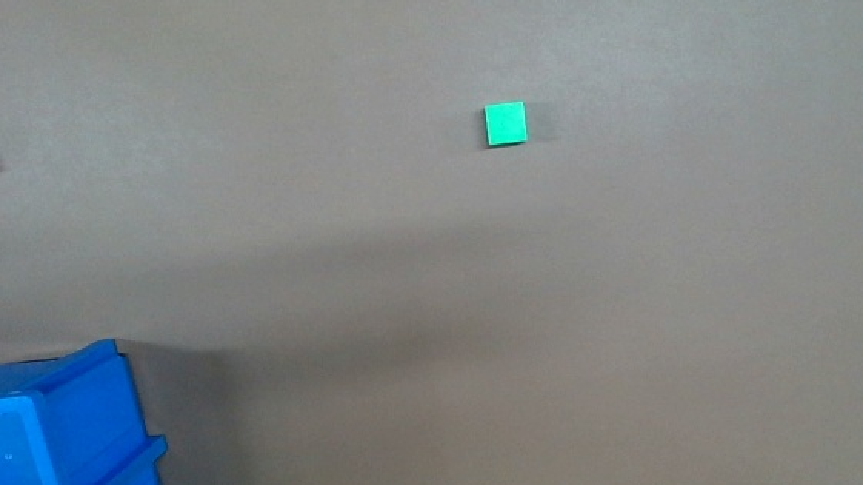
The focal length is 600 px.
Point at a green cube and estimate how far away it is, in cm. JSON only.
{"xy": [506, 123], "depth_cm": 53.3}
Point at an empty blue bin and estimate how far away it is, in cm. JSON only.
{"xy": [94, 424], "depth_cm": 56.9}
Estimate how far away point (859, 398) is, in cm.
62.0
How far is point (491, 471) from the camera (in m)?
0.65
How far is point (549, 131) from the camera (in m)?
0.56
